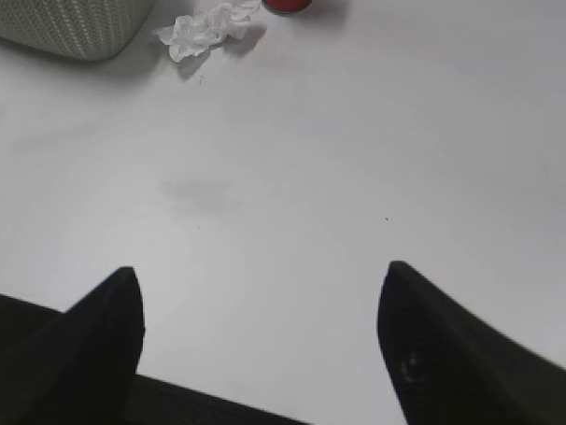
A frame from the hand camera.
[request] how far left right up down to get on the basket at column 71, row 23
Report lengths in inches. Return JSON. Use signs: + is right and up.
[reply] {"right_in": -5.5, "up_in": 2.2}
